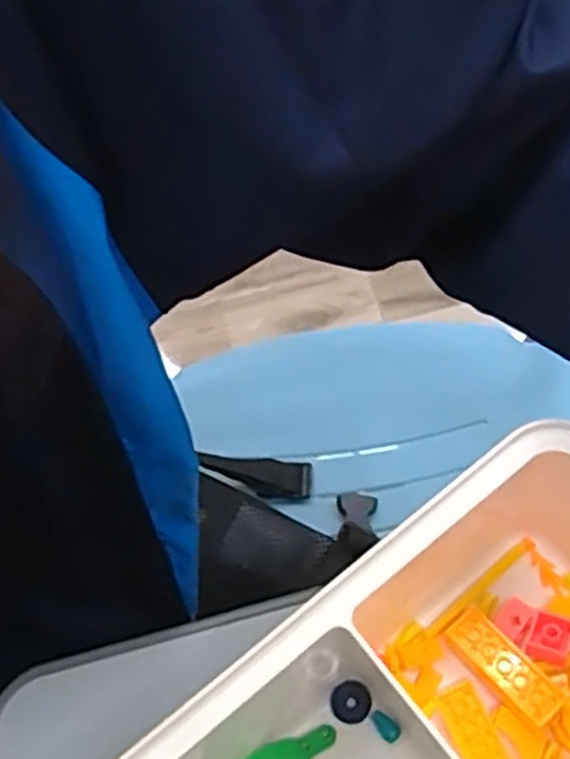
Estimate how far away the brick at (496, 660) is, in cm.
30.2
